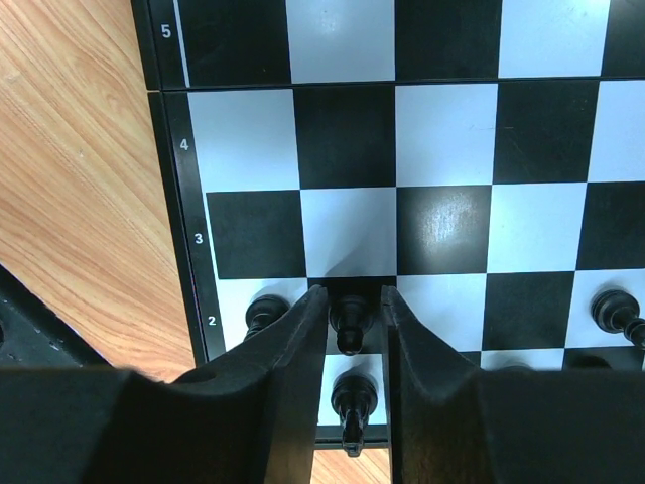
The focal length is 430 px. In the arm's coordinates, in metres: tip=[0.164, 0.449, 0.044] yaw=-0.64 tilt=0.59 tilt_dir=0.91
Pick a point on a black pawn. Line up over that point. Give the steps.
Black pawn: pixel (349, 324)
Going straight down, the gripper lands at: (354, 292)
Offset right in the image ≈ -0.001 m
Offset up in the image ≈ -0.008 m
Image right, in the arm's axes = (cos(yaw), sin(yaw)) = (cos(-0.64), sin(-0.64)) = (0.802, -0.597)
Image up, in the arm's axes = (-sin(yaw), cos(yaw)) = (0.597, 0.802)
Move = offset right × image right + offset up × image up = -0.001 × (0.802, -0.597) + (-0.008) × (0.597, 0.802) = (-0.006, -0.006) m
Goal = tip + move = (0.164, 0.449) + (-0.006, -0.006) = (0.158, 0.443) m
Distance to move = √((-0.006)² + (-0.006)²) = 0.008 m
Lined up before moving (within 0.02 m)? 0.008 < 0.02, so yes
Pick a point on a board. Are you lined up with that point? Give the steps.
Board: pixel (542, 130)
Going straight down, the gripper lands at: (354, 292)
Offset right in the image ≈ 0.061 m
Offset up in the image ≈ 0.055 m
Image right, in the arm's axes = (cos(yaw), sin(yaw)) = (cos(-0.64), sin(-0.64)) = (0.802, -0.597)
Image up, in the arm's axes = (-sin(yaw), cos(yaw)) = (0.597, 0.802)
Move = offset right × image right + offset up × image up = 0.061 × (0.802, -0.597) + 0.055 × (0.597, 0.802) = (0.082, 0.008) m
Goal = tip + move = (0.164, 0.449) + (0.082, 0.008) = (0.246, 0.457) m
Distance to move = √(0.082² + 0.008²) = 0.082 m
Lined up (within 0.02 m)? 0.082 ≥ 0.02, so no
